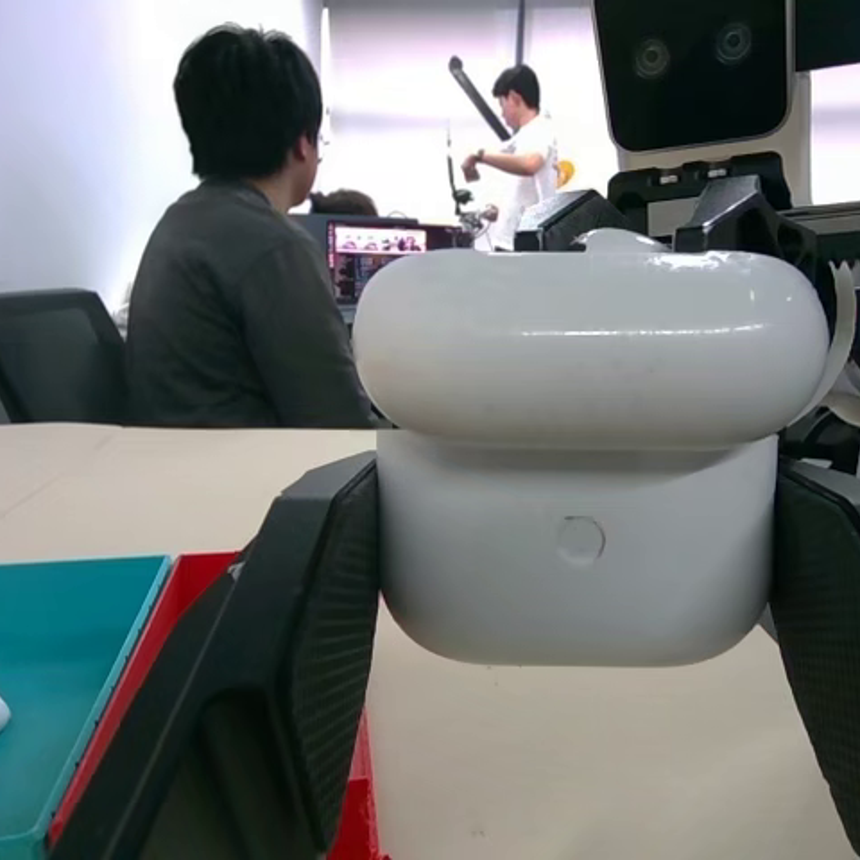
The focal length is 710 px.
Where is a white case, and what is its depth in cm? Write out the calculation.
Pixel: (579, 470)
Edge pixels: (378, 450), (776, 450)
Apparent size = 776 - 378 = 398 px
Actual size ~ 5.0 cm
Distance from the camera = focal length * actual size / apparent size = 710 * 5.0 / 398 = 8.9 cm
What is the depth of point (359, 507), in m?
0.084
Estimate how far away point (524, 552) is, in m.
0.085
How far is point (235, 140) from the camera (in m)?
0.911
